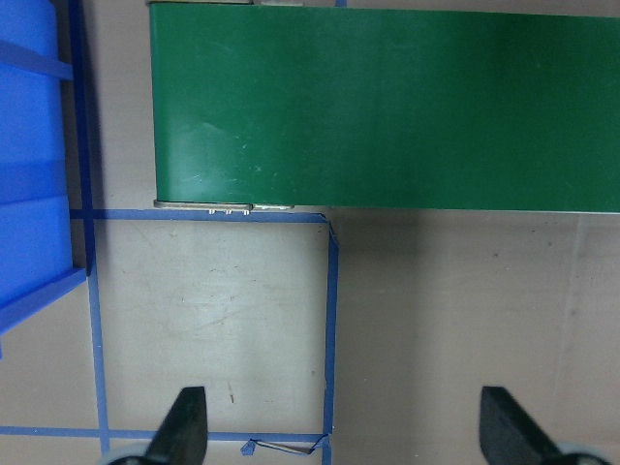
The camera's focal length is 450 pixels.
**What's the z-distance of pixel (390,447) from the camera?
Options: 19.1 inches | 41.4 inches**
19.1 inches

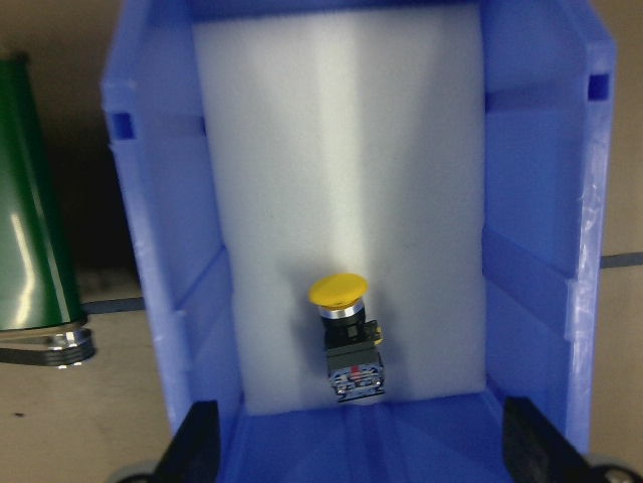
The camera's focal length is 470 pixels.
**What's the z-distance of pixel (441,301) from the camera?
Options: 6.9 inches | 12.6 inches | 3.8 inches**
12.6 inches

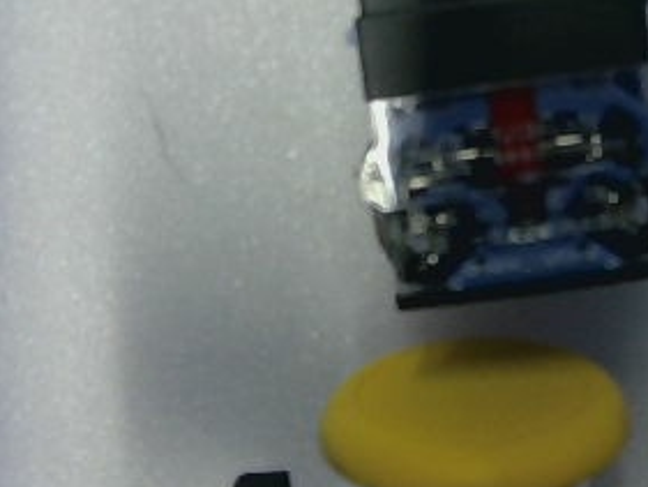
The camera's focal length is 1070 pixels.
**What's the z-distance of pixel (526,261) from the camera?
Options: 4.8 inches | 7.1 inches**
4.8 inches

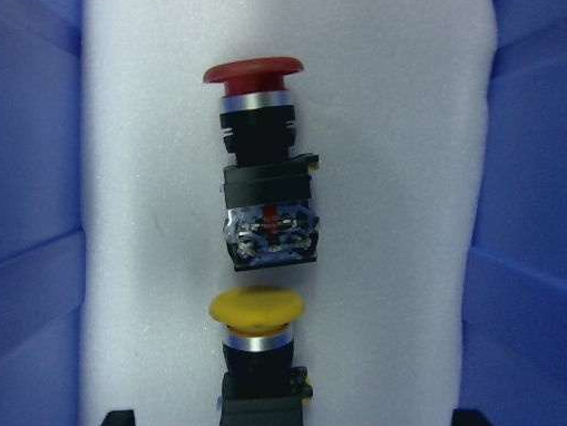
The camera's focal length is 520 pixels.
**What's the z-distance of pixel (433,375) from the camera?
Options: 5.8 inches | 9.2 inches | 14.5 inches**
9.2 inches

